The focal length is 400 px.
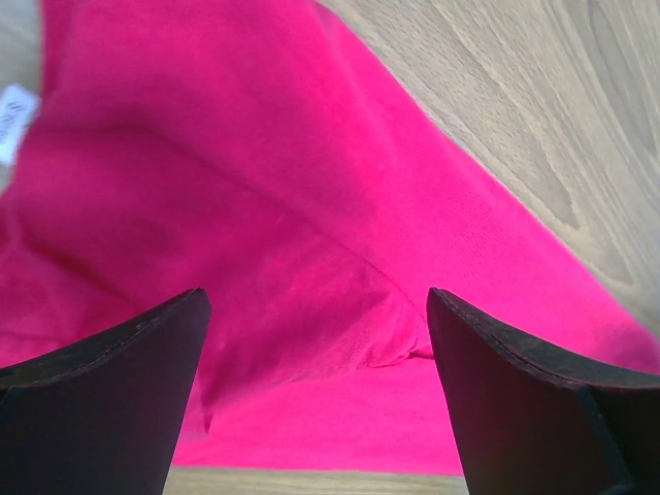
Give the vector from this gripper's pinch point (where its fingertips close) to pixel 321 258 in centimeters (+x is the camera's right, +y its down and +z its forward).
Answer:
(0.0, -1.4, 5.5)

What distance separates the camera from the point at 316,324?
21.1cm

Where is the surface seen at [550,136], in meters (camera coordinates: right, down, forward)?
(0.132, -0.071, 0.243)

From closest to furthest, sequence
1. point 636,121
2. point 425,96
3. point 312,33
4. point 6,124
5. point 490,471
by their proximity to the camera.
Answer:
1. point 490,471
2. point 6,124
3. point 312,33
4. point 425,96
5. point 636,121

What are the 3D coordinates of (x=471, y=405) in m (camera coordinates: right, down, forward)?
(0.037, 0.040, 0.106)

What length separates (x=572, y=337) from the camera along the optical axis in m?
0.363

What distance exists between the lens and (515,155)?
23.7 centimetres

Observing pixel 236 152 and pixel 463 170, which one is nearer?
pixel 236 152

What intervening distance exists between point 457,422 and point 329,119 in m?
0.125

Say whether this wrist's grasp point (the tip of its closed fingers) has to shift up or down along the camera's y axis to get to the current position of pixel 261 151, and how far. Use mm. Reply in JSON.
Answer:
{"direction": "up", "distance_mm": 58}

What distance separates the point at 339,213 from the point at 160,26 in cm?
10.4

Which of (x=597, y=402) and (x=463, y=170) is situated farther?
(x=463, y=170)

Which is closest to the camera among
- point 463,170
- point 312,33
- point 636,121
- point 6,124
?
point 6,124

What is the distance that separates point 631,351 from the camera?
0.433 metres

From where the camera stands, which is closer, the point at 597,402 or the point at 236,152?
the point at 597,402

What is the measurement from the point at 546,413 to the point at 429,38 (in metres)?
0.170

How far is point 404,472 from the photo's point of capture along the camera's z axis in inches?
13.07

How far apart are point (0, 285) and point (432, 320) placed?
0.160m

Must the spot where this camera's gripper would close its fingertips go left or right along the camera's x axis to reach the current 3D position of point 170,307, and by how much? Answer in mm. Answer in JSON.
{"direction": "left", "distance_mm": 43}

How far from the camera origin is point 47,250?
14.9cm

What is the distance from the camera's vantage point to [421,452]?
328 millimetres

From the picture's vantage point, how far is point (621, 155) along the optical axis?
283 millimetres

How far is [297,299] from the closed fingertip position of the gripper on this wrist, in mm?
57

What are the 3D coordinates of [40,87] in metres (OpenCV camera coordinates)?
(-0.096, -0.055, 0.131)

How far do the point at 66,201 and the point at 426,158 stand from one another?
16.0 cm

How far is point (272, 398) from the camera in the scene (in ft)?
0.746

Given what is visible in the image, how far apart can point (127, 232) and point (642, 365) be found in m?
0.551
